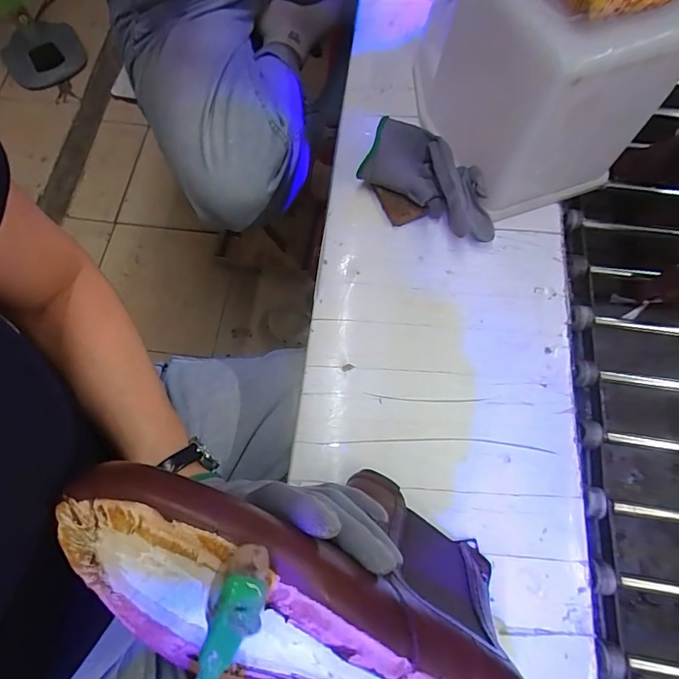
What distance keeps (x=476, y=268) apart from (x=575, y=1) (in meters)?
0.203

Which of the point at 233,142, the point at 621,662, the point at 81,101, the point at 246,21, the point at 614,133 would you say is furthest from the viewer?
the point at 81,101

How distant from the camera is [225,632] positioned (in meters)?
0.154

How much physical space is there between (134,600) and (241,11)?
789 mm

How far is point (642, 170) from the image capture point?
1.633 ft

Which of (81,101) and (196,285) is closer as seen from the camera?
(196,285)

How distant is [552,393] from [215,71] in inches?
23.19

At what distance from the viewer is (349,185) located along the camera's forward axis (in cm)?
46.3

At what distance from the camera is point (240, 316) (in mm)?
1284

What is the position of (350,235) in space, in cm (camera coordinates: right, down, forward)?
(1.0, -10.4, 43.9)

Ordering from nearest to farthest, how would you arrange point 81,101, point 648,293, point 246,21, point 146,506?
point 146,506 < point 648,293 < point 246,21 < point 81,101

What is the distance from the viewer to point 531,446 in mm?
373

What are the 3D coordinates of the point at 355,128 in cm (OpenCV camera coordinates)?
(1.8, -23.7, 49.5)

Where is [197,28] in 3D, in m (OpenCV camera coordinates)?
(-0.210, -0.459, 0.637)

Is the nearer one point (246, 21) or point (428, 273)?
point (428, 273)

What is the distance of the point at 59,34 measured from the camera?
1.619 meters

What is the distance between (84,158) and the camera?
161.0 centimetres

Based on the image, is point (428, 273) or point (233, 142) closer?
point (428, 273)

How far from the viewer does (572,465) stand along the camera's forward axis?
0.368 metres

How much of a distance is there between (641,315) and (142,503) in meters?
0.497

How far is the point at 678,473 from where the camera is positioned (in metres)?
0.566

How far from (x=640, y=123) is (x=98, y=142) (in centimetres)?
173.5

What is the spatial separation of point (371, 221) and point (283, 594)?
35.2cm
